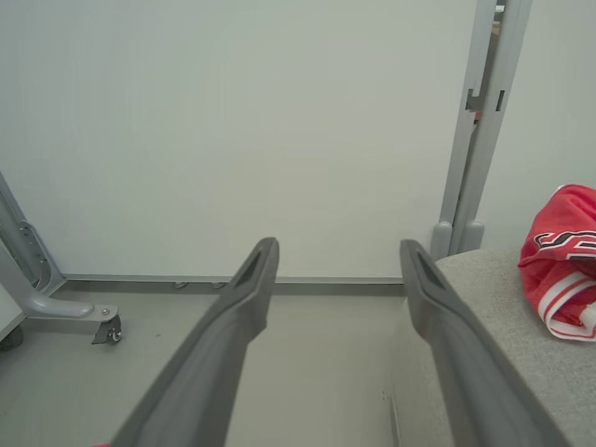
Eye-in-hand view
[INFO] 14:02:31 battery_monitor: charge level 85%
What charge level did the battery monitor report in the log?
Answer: The battery monitor reported a charge level of 85%.
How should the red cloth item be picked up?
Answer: Pinch a fold gently and lift.
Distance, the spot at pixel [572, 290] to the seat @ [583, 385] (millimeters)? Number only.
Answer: 75
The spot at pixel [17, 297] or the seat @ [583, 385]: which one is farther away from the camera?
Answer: spot at pixel [17, 297]
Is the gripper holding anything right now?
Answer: No, its fingers are open and empty.
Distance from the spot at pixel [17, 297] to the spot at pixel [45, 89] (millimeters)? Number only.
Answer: 446
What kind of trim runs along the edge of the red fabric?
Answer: The red fabric has white stripes along its edge.
